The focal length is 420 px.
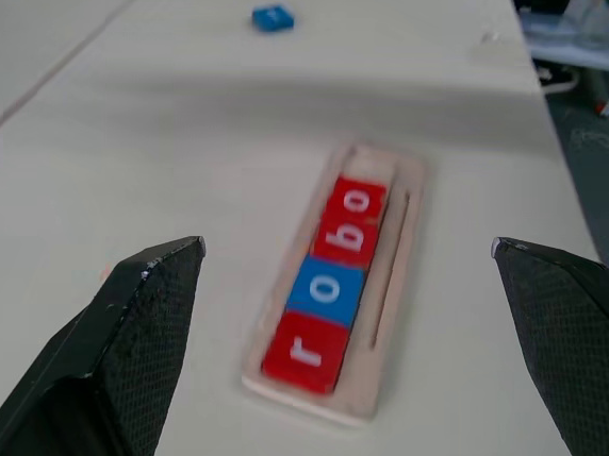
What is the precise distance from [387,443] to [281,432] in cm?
4.2

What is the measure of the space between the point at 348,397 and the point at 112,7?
381 mm

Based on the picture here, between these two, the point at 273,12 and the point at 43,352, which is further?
the point at 273,12

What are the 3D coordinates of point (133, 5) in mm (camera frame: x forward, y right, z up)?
(375, -155, 202)

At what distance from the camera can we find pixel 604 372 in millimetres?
65

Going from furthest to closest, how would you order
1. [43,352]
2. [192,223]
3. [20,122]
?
1. [20,122]
2. [192,223]
3. [43,352]

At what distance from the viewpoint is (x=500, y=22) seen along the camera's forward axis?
16.40 inches

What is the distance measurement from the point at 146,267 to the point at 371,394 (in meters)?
0.13

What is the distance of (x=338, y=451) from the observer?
6.45 inches

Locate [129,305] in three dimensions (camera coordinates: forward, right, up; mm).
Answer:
(67, -28, -12)

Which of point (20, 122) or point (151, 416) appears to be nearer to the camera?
point (151, 416)

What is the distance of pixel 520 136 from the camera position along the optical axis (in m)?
0.30

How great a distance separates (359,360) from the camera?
0.598ft

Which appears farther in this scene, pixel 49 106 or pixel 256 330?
pixel 49 106

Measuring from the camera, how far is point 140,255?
0.271 feet

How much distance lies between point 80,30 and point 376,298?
12.83 inches

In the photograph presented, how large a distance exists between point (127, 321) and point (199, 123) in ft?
0.77

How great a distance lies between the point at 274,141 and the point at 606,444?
0.24m

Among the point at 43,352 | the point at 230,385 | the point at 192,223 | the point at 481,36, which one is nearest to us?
the point at 43,352

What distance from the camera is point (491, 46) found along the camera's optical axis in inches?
15.09

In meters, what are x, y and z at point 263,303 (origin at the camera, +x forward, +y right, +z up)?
(0.201, -0.019, -0.036)

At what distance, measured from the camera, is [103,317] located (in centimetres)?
6.5

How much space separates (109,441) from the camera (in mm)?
62
